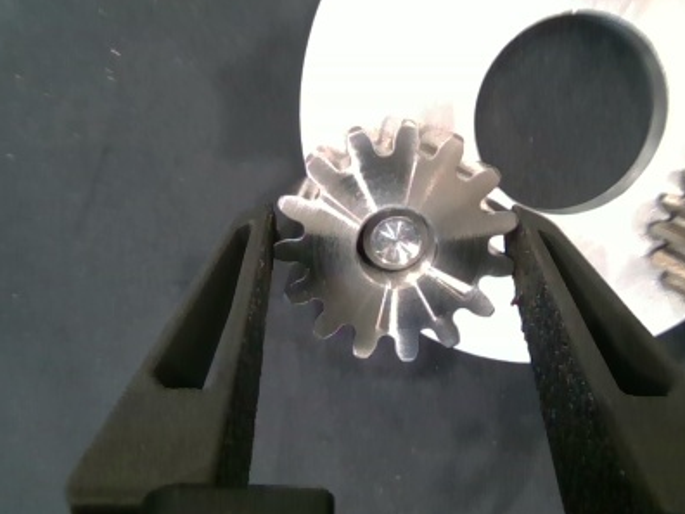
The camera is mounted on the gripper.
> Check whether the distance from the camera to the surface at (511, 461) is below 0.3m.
yes
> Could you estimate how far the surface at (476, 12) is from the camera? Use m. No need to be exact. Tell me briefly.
Around 0.14m.
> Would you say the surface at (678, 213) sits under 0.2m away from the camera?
yes
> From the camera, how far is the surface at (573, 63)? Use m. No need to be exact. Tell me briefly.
About 0.15m from the camera.
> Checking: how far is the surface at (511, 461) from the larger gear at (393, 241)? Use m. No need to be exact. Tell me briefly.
About 0.11m apart.
